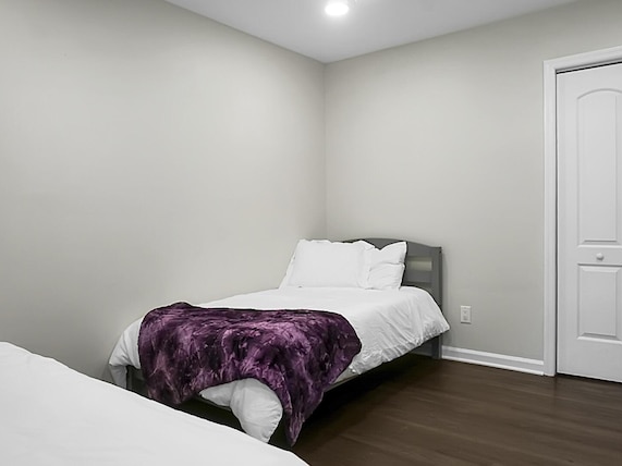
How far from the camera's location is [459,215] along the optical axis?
13.0 feet

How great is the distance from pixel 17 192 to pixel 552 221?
133 inches

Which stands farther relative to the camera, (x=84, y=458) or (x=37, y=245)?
(x=37, y=245)

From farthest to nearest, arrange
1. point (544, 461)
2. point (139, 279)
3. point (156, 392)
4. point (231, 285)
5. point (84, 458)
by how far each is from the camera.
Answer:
point (231, 285)
point (139, 279)
point (156, 392)
point (544, 461)
point (84, 458)

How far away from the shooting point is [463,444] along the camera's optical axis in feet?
7.94

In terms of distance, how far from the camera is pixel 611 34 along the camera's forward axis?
3.29 metres

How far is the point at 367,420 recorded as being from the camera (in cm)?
275

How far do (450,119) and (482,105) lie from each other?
0.27 m

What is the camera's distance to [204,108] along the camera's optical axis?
11.8 ft

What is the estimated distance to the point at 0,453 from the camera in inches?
43.7

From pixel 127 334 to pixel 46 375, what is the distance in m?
1.30

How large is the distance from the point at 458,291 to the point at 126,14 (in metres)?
3.11

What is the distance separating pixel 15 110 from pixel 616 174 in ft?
12.1

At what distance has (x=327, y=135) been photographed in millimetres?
4773

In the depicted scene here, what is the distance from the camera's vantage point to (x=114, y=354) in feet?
9.68

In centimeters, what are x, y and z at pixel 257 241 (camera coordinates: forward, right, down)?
(405, -44, 7)

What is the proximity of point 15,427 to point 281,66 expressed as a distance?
3634 mm

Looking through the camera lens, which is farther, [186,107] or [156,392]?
[186,107]

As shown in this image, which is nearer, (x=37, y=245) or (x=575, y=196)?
(x=37, y=245)

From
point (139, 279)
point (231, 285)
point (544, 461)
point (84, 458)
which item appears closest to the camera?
point (84, 458)

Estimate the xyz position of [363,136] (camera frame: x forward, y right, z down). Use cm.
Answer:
(451, 48, -88)

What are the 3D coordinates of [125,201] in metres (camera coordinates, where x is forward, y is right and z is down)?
(3.09, -1.16, -0.20)

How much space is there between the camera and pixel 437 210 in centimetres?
406
